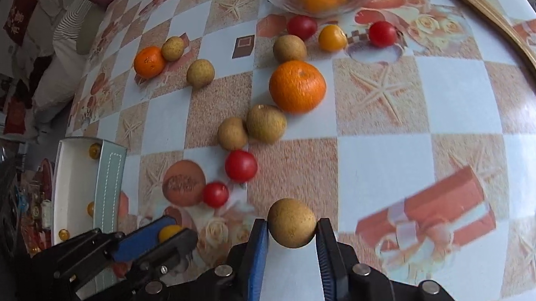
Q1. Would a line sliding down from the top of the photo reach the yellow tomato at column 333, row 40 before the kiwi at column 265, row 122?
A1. Yes

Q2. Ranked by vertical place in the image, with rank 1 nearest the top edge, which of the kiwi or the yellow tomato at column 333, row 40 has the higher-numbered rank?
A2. The kiwi

